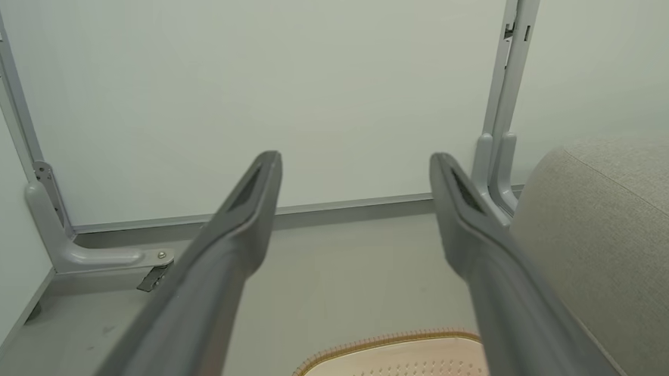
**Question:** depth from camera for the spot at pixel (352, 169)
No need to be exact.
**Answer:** 84 centimeters

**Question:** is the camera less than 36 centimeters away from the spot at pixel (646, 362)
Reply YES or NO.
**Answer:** NO

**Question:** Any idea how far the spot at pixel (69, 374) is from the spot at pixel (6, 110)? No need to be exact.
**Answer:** 42 centimeters

